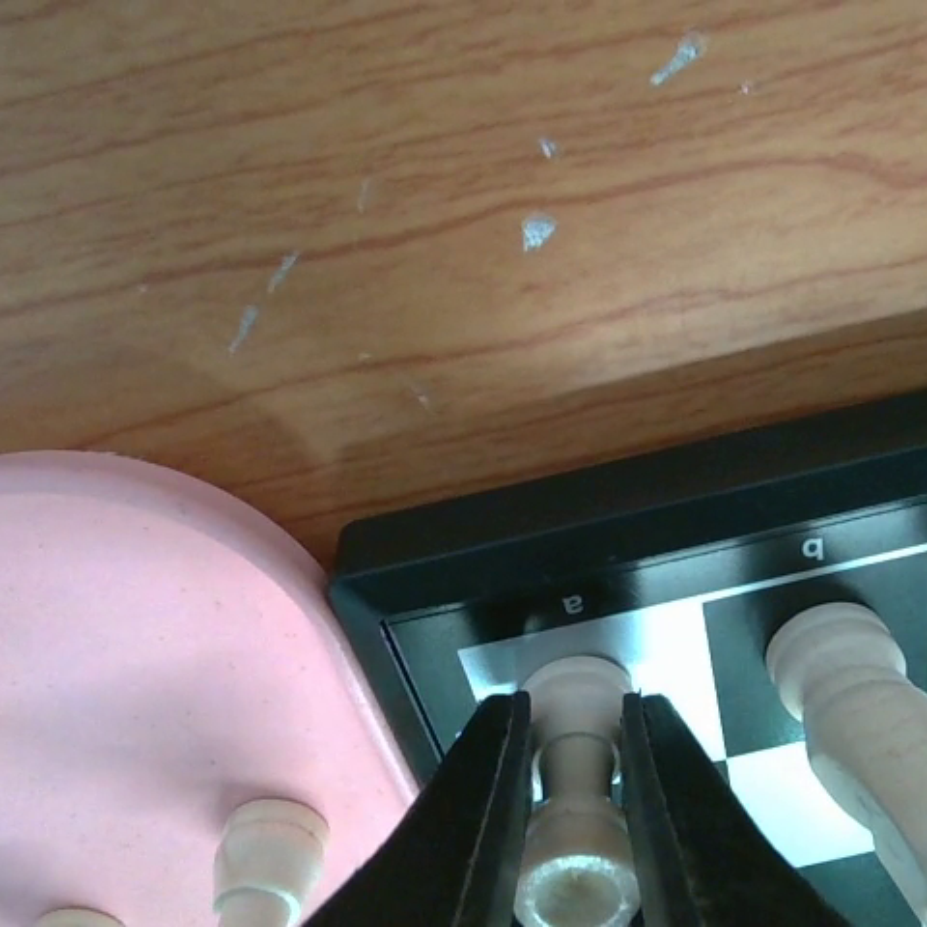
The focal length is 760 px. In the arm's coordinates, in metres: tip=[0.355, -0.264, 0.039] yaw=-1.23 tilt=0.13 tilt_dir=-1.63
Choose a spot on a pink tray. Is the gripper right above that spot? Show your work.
Pink tray: pixel (161, 676)
Where the gripper would land: (577, 739)
Gap right in the image: about -0.062 m
Gap up in the image: about -0.007 m (as if seen from straight overhead; perspective puts the point's pixel above the landing spot)
Image right, in the arm's axes = (cos(yaw), sin(yaw)) = (cos(-1.23), sin(-1.23)) = (0.334, -0.942)
Image up, in the arm's axes = (-sin(yaw), cos(yaw)) = (0.942, 0.334)
Move = gap right * image right + gap up * image up = -0.062 * (0.334, -0.942) + (-0.007) * (0.942, 0.334) = (-0.027, 0.056) m
New position = tip + move = (0.355, -0.264) + (-0.027, 0.056) = (0.328, -0.208) m
Distance to move = sqrt((-0.027)^2 + 0.056^2) = 0.062 m
Lined up (within 0.02 m)? 0.062 >= 0.02, so no
